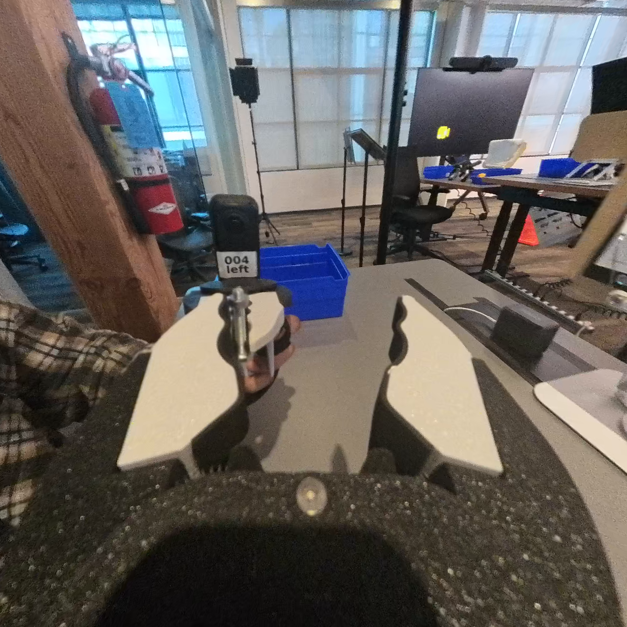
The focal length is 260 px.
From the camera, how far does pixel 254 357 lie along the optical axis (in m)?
0.237

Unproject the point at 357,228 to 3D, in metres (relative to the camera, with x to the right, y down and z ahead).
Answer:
(0.664, -1.296, 4.008)

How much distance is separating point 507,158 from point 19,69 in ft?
10.238

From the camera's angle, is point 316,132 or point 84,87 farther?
point 316,132

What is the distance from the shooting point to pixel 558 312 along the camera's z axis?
5.784 ft

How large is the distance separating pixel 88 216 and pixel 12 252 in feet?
13.573

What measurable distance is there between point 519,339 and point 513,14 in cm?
681.1

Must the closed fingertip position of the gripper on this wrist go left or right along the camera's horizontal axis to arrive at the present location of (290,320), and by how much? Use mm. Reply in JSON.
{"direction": "left", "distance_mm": 22}

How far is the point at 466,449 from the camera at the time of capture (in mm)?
61

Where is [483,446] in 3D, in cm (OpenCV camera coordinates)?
(4.0, 3.1, 6.2)

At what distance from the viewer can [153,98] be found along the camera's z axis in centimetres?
370.6

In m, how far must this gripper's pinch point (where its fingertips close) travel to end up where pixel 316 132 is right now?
5.414

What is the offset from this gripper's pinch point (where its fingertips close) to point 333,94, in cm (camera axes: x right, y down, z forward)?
(32.6, -359.9, 419.2)

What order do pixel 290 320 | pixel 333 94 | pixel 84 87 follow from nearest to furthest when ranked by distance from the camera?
1. pixel 290 320
2. pixel 84 87
3. pixel 333 94

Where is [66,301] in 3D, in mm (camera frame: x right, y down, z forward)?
(-2239, -108, 2384)

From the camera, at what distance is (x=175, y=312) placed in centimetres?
88.2

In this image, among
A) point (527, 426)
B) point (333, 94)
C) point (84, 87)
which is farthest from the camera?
point (333, 94)

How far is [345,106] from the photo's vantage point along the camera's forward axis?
446.3cm

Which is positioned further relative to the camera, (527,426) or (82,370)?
(82,370)

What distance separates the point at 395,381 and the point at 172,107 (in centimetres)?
517.5

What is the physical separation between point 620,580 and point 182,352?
1.255 ft

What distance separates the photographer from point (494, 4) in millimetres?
4009

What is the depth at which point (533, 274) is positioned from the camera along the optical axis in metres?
2.407

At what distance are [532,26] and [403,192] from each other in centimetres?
485.8

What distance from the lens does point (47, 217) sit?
596 millimetres

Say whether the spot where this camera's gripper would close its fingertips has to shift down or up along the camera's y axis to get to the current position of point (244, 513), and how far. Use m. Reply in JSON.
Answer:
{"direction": "down", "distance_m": 0.045}

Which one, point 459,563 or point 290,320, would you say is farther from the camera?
point 290,320
